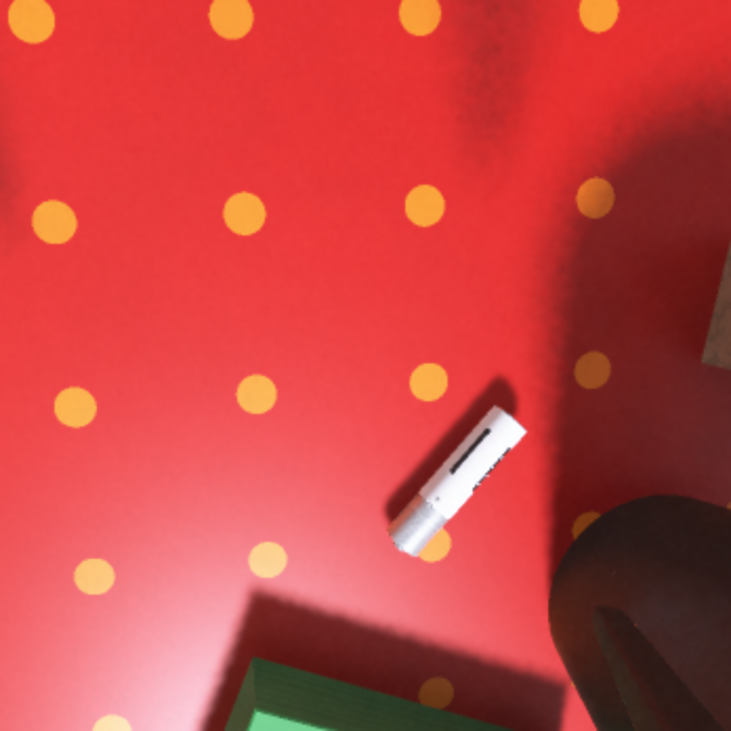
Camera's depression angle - 77 degrees
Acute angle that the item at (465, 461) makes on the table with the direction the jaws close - 50 degrees
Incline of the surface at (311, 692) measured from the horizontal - 90 degrees
